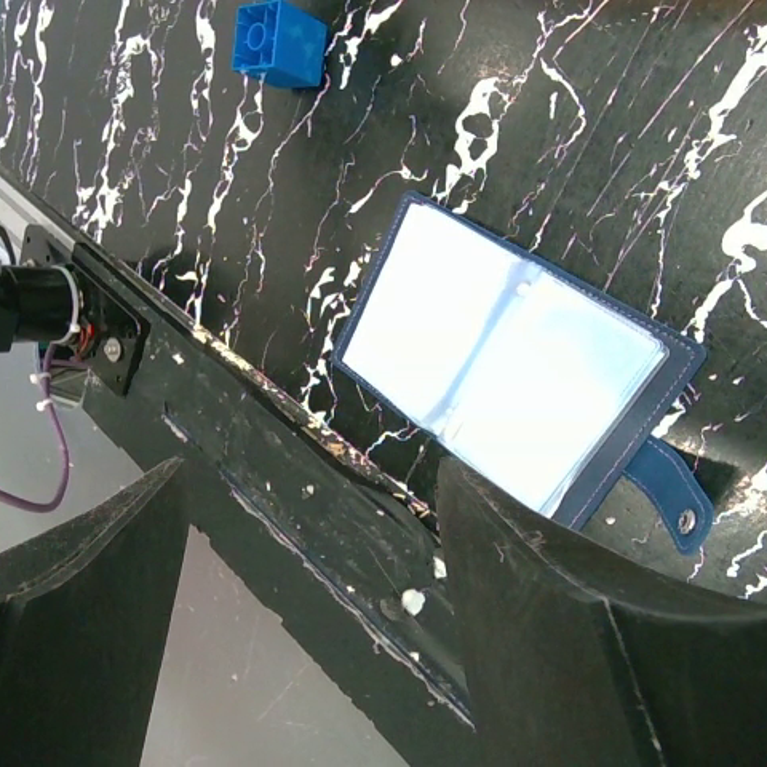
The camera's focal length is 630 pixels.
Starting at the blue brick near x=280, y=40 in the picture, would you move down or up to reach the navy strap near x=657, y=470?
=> down
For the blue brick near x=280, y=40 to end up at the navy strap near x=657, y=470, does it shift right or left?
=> right
